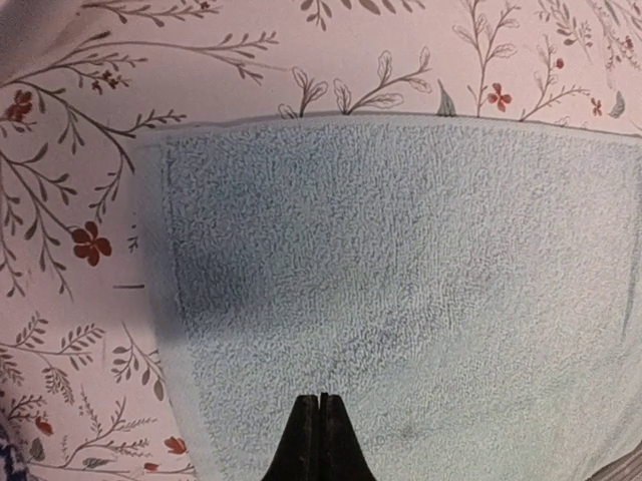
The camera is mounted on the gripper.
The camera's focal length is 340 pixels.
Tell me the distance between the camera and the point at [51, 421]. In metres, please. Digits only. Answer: 0.126
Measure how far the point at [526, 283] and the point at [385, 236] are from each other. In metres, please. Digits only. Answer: 0.084
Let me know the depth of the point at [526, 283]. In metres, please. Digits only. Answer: 0.152
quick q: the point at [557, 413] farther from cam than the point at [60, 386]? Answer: yep
